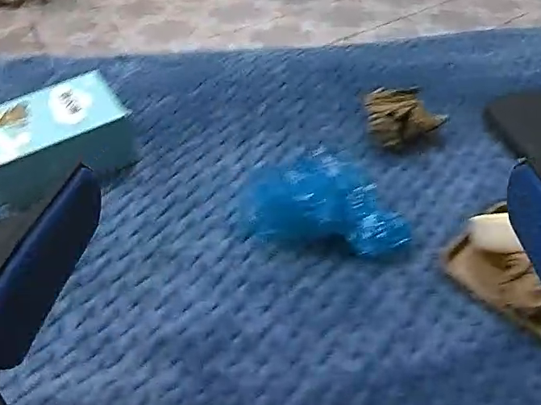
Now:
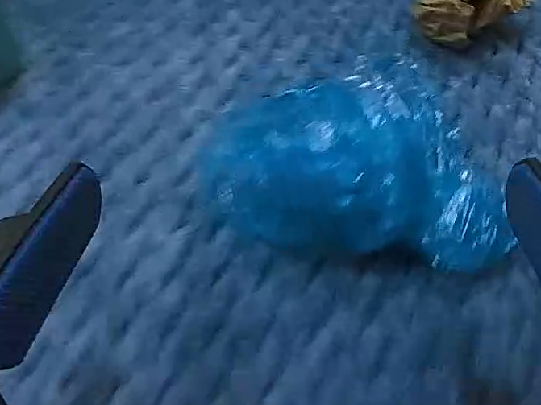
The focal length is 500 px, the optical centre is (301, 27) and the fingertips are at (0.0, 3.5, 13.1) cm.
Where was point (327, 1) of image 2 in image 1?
[319, 126]
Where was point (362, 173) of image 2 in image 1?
[312, 197]
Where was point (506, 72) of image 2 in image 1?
[427, 164]
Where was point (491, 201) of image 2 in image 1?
[388, 220]
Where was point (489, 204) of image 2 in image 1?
[387, 221]
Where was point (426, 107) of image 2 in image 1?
[356, 173]
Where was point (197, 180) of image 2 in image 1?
[237, 216]
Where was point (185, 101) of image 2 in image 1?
[233, 179]
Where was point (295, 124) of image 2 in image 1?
[282, 178]
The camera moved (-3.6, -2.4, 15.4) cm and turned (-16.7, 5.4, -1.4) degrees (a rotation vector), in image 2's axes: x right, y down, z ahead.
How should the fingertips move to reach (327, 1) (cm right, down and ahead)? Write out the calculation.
In image 1: (319, 126)
Lens distortion: small
Corrected for the turn = (319, 126) rotated by (16.7, -5.4, 1.4) degrees = (271, -21)
Disparity in x = 271 - 327 = -56 px
Pixels from centre = 271 - 301 = -30 px
Depth = (focal length * move right - pixels from centre * move ahead) / disparity = (500 * (-3.6) - (-30) * 15.4) / (-56) = (-1800 - (-462)) / (-56) = -1338 / (-56) = 23.9 cm
Right of the camera = (x - centre x) * depth / focal length = (327 - 301) * 23.9 / 500 = 1.2 cm
Down from the camera = (y - centre y) * depth / focal length = (1 - 27) * 23.9 / 500 = -1.2 cm
Offset = (right, down, depth) - fingertips = (1.2, -1.2, 23.9) - (0.0, 3.5, 13.1) = (1.2, -4.7, 10.8) cm
Between the fingers? no
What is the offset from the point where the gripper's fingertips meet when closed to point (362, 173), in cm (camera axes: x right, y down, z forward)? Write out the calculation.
In image 1: (312, 197)
Lens distortion: small
Corrected for the turn = (312, 197) rotated by (16.7, -5.4, 1.4) degrees = (263, 45)
Disparity in y = 45 - 173 = -128 px
Pixels from centre = 45 - 27 = 18 px
Depth = (focal length * move down - pixels from centre * move ahead) / disparity = (500 * (-2.4) - 18 * 15.4) / (-128) = (-1200 - 277.2) / (-128) = -1477.2 / (-128) = 11.5 cm
Right of the camera = (x - centre x) * depth / focal length = (362 - 301) * 11.5 / 500 = 1.4 cm
Down from the camera = (y - centre y) * depth / focal length = (173 - 27) * 11.5 / 500 = 3.4 cm
Offset = (right, down, depth) - fingertips = (1.4, 3.4, 11.5) - (0.0, 3.5, 13.1) = (1.4, -0.1, -1.6) cm
Between the fingers? yes
